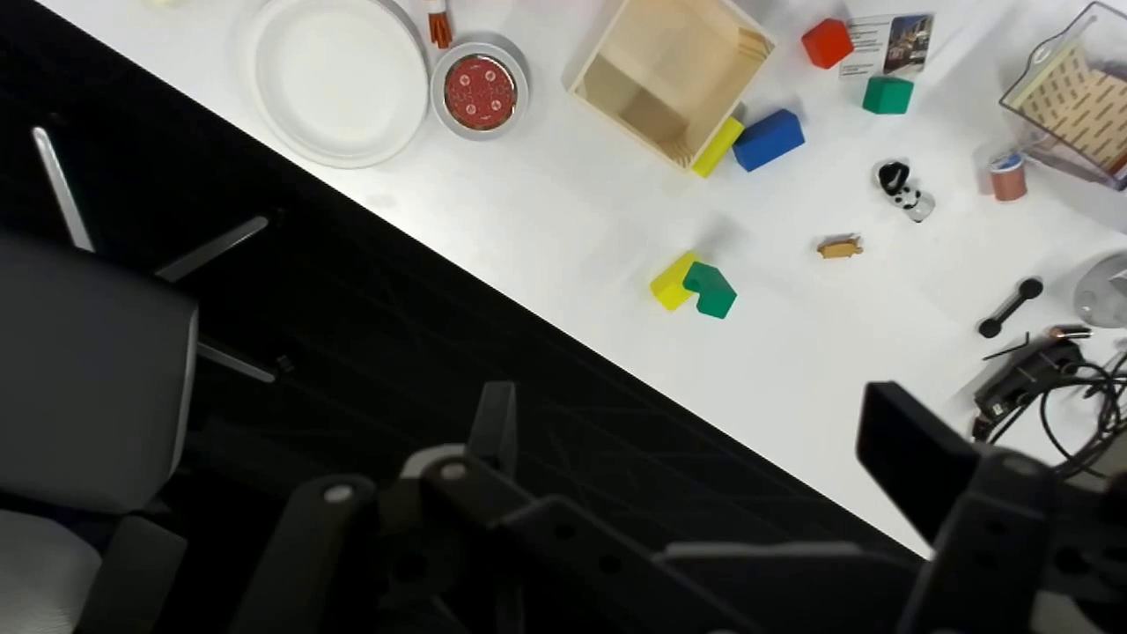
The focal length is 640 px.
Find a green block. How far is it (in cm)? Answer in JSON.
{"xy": [706, 283], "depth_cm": 63.7}
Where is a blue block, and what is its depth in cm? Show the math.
Position in the image: (772, 137)
Edges: (735, 156), (799, 123)
Apparent size = √((799 − 735)² + (156 − 123)²) = 72 px
Actual size ≈ 6.4 cm
Depth = focal length × actual size ÷ apparent size = 640 × 6.4 ÷ 72 = 56.9 cm
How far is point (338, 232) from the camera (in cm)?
138.8
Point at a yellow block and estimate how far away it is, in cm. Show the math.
Position in the image: (729, 133)
Edges: (698, 174), (737, 121)
Apparent size = √((737 − 698)² + (174 − 121)²) = 66 px
Actual size ≈ 5.9 cm
Depth = focal length × actual size ÷ apparent size = 640 × 5.9 ÷ 66 = 57.2 cm
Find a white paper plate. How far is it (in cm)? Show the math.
Position in the image: (335, 55)
Edges: (249, 84), (427, 84)
Apparent size = 427 − 249 = 178 px
Actual size ≈ 14.8 cm
Depth = focal length × actual size ÷ apparent size = 640 × 14.8 ÷ 178 = 53.2 cm
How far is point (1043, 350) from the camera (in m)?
0.806
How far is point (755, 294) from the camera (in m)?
0.732
